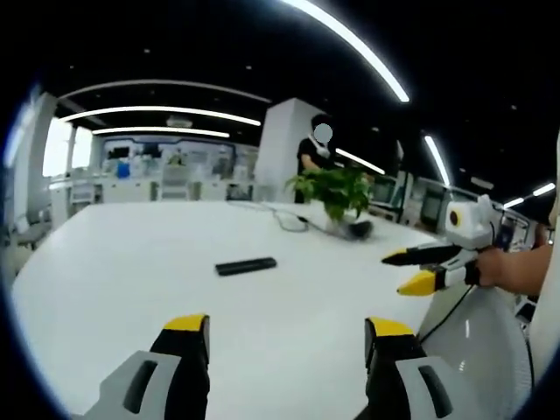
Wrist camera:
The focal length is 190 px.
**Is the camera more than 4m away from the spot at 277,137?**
No.

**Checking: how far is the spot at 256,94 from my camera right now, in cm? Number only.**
303.6

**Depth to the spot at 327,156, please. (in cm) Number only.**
168.0

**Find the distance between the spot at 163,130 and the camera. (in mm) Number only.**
2907

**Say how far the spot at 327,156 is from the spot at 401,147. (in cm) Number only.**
85.0

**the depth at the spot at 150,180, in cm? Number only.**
198.6

